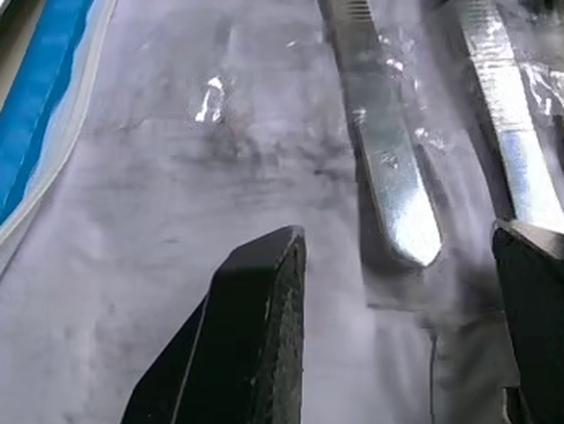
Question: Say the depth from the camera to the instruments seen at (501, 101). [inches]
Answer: Approximately 4.8 inches.

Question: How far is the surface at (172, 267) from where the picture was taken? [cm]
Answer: The surface at (172, 267) sits about 11.0 centimetres away.

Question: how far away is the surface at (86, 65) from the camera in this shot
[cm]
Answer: I'd say 13.6 centimetres.

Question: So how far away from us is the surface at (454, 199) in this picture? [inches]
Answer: Maybe 4.4 inches.

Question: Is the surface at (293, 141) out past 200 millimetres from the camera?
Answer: No

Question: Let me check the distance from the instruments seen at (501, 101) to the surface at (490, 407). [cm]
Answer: About 6.2 centimetres apart.

